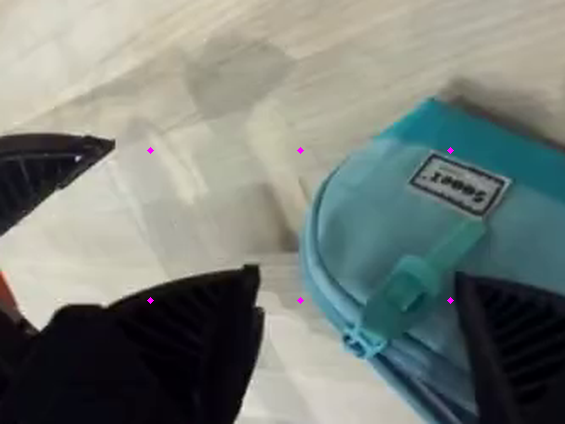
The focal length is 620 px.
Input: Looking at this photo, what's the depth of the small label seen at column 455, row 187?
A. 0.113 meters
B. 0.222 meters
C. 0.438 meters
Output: B.
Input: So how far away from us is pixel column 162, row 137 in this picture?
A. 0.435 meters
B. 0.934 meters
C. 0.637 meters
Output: A.
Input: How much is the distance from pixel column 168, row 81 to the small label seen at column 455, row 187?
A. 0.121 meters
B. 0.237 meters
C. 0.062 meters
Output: B.
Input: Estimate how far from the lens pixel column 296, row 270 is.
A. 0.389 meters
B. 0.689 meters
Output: A.
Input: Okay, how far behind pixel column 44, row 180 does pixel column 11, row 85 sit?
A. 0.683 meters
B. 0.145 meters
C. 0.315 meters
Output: C.
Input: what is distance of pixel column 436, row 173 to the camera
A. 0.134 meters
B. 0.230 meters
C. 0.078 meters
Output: B.
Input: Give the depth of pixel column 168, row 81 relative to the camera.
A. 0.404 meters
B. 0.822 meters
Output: A.
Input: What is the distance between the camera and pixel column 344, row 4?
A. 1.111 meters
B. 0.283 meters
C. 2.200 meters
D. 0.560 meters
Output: B.
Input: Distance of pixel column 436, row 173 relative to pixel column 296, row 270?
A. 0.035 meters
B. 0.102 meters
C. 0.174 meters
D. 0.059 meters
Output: C.
